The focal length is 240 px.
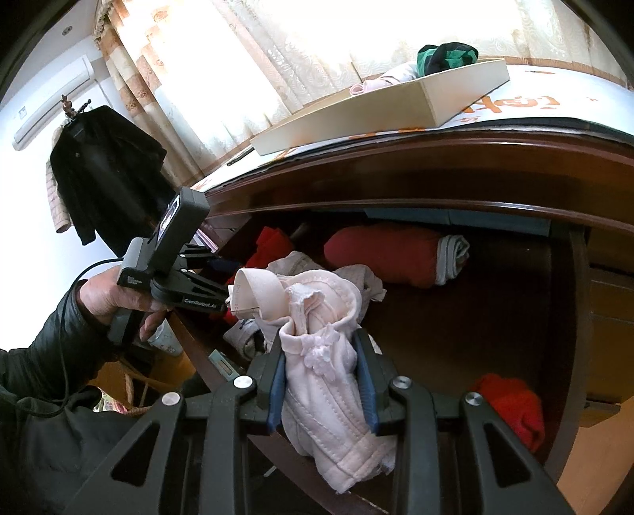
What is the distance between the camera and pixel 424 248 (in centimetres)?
21.7

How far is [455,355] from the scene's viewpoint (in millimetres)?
166

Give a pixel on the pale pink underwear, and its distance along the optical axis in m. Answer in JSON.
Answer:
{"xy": [317, 372], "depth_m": 0.092}

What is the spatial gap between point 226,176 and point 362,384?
15.89 inches

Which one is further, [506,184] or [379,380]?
[506,184]

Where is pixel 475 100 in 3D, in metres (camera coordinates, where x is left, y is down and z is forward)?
(-0.132, -0.144, 0.134)

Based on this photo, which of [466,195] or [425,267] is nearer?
[466,195]

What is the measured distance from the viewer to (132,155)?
2.903 feet

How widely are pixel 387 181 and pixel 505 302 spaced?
0.155 metres

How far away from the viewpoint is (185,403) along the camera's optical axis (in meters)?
0.065

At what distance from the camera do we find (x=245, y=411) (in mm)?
66

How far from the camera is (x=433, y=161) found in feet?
0.462

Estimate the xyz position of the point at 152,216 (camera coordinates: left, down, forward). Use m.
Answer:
(0.979, -0.310, 1.123)

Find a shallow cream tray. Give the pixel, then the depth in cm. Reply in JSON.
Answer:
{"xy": [396, 115], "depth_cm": 13.5}

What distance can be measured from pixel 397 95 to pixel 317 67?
729 millimetres

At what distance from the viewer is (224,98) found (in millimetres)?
789

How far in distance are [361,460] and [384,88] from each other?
0.672 ft

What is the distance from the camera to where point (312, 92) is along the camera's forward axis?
0.690 meters

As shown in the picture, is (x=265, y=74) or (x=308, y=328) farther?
(x=265, y=74)
